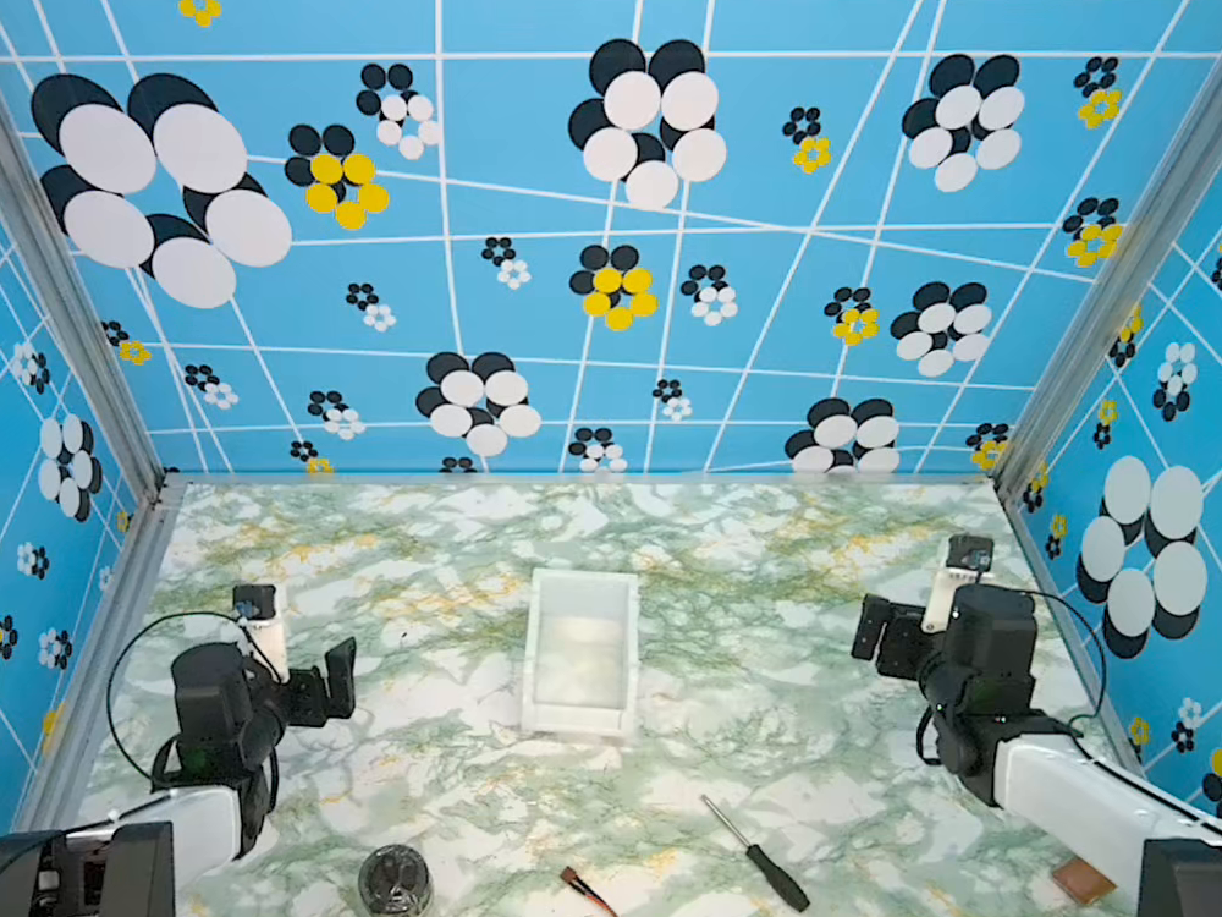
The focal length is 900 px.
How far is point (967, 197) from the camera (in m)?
0.952
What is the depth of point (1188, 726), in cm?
93.2
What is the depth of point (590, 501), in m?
1.208
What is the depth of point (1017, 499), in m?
1.242
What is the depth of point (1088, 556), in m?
1.100
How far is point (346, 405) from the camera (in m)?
1.183
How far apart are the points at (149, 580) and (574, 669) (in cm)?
55.2
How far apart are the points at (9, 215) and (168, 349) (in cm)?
22.5
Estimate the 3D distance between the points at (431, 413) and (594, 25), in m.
0.503
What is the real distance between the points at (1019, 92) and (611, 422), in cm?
56.4
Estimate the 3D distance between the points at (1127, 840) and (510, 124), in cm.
80.3
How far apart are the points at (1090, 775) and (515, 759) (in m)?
0.543
